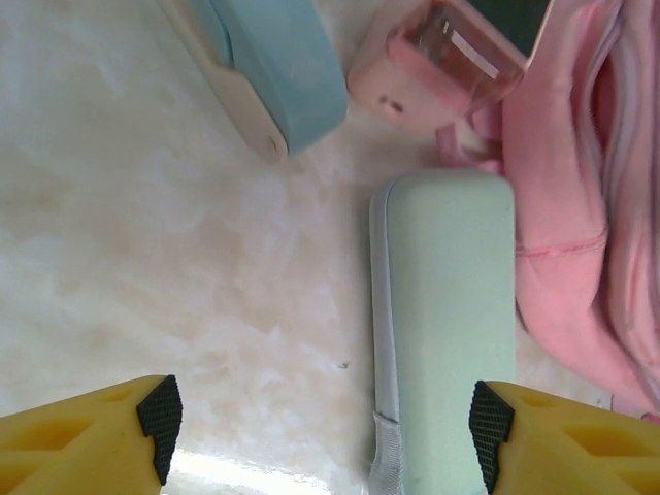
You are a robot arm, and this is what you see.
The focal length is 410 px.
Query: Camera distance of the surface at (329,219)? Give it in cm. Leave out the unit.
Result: 21.7
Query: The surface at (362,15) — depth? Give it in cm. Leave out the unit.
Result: 22.3
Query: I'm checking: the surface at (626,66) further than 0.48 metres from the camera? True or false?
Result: false
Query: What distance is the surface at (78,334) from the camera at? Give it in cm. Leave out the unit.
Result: 17.1
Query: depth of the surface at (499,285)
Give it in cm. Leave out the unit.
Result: 20.4
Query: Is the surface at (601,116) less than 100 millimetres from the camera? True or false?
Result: false
